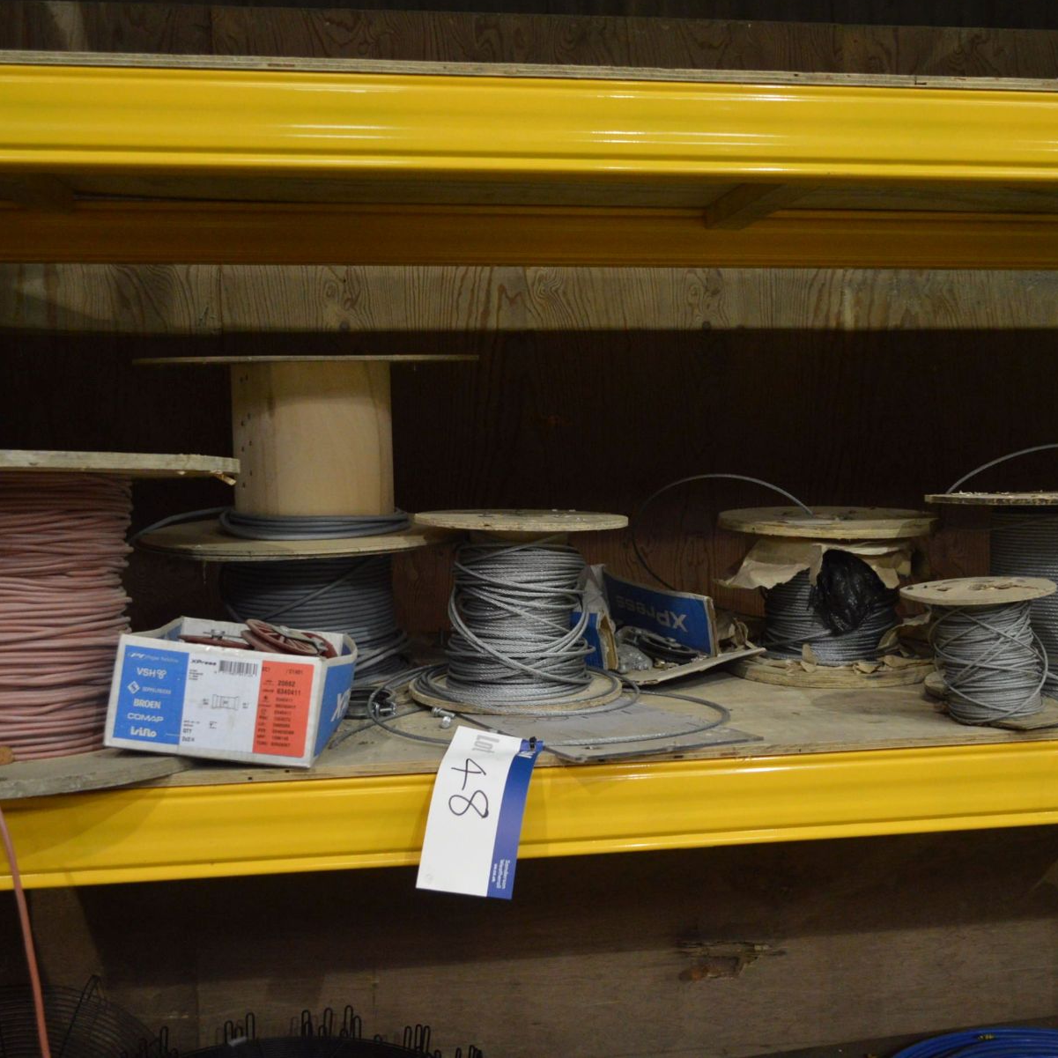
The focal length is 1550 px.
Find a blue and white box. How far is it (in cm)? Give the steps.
Pixel: (225, 697)
Edges: (108, 690), (349, 703)
Apparent span = sqrt((349 - 108)^2 + (703 - 690)^2) = 241 px
Physical span: about 21.4 cm
Depth = focal length * physical span / apparent span = 1550 * 21.4 / 241 = 137.6 cm
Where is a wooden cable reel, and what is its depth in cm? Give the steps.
Pixel: (305, 453)
Edges: (196, 558), (467, 355)
Apparent span = sqrt((467 - 196)^2 + (558 - 355)^2) = 339 px
Physical span: about 36.1 cm
Depth = focal length * physical span / apparent span = 1550 * 36.1 / 339 = 165.1 cm
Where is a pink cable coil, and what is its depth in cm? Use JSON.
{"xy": [9, 612], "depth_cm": 138.8}
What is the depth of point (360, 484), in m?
1.677
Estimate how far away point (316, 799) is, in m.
1.390
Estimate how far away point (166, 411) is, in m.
2.034
